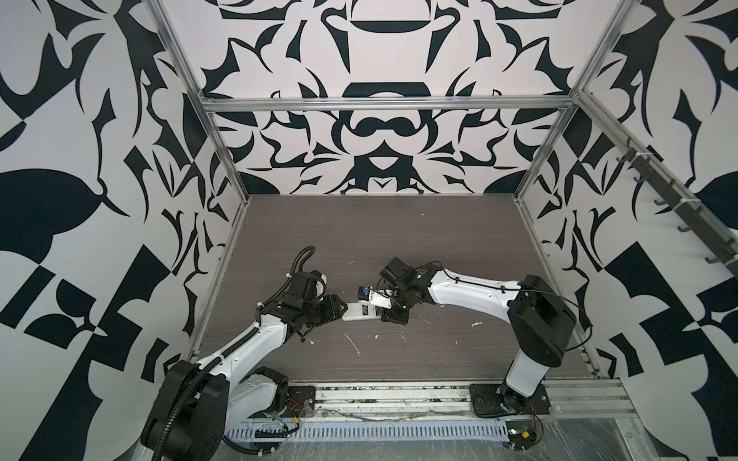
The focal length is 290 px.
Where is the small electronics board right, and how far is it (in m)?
(522, 433), 0.719 m
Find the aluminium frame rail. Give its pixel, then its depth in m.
(395, 104), 0.935 m
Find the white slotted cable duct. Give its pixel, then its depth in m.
(482, 429), 0.723 m
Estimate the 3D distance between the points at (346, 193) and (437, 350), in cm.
72.7
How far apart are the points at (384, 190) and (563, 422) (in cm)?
93.0
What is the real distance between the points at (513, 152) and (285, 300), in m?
0.975
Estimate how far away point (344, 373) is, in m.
0.803
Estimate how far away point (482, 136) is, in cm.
106.6
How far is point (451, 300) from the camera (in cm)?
60.0
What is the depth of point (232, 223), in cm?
119.9
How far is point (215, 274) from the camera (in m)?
1.055
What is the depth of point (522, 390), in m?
0.629
